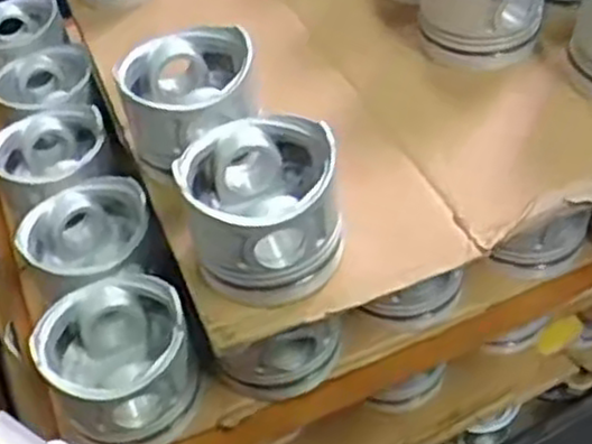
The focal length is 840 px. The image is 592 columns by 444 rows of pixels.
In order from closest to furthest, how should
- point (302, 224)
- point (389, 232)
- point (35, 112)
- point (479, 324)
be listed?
point (302, 224)
point (389, 232)
point (479, 324)
point (35, 112)

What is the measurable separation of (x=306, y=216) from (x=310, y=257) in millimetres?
36

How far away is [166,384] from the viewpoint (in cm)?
57.0

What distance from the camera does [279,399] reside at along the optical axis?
2.060 ft

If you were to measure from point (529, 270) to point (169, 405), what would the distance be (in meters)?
0.302

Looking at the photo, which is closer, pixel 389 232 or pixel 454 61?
pixel 389 232

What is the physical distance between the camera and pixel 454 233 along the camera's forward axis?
600 millimetres

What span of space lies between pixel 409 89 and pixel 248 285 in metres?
0.258

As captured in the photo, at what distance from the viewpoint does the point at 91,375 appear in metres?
0.631

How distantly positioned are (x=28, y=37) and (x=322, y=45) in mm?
349

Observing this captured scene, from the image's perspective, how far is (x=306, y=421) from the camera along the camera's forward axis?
62.9 centimetres

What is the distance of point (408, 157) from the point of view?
0.658 m

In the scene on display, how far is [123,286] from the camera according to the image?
2.015ft

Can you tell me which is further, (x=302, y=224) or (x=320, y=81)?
(x=320, y=81)

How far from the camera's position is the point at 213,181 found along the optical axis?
58.5 cm

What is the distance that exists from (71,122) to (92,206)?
0.116m

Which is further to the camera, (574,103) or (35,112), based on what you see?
(35,112)

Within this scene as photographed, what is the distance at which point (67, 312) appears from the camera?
60.9cm

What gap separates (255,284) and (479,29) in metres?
0.298

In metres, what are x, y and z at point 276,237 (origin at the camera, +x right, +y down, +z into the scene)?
(-0.013, 0.010, 0.536)

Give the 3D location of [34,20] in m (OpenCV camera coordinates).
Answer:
(-0.290, -0.223, 0.920)

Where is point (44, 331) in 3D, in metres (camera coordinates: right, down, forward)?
(-0.175, 0.076, 0.586)

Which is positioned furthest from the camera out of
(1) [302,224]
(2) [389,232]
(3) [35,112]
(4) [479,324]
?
(3) [35,112]
